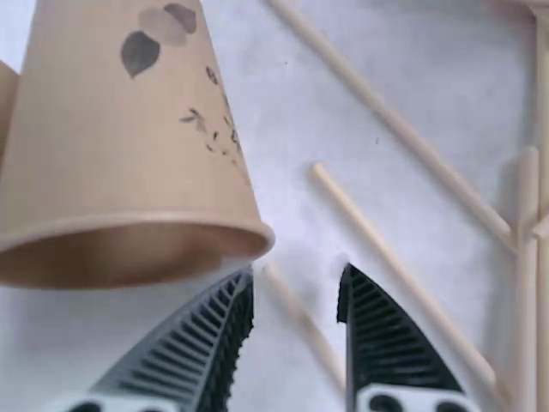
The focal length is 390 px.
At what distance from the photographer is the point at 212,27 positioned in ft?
0.535

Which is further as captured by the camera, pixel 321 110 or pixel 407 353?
pixel 321 110

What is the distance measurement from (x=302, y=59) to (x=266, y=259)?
0.082 metres

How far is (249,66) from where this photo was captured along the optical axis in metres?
0.159

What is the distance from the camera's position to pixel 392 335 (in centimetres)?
9.0

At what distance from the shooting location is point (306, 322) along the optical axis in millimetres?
139

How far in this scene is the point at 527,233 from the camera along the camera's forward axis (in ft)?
0.452

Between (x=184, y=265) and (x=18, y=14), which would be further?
(x=18, y=14)

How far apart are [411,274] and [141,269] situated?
0.320ft

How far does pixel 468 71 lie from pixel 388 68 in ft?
0.101

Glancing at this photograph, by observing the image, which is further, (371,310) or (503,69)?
(503,69)

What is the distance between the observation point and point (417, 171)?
14.6 cm

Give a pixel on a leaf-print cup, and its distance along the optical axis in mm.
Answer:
[119,147], 79 mm

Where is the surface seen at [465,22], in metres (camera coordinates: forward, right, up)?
(0.154, 0.075, 0.073)

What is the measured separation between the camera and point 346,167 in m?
0.148

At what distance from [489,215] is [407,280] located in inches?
1.49

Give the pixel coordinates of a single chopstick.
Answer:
(300,323)

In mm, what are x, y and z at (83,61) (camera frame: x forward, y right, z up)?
(88, -43, 33)

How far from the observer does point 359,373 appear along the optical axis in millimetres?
81
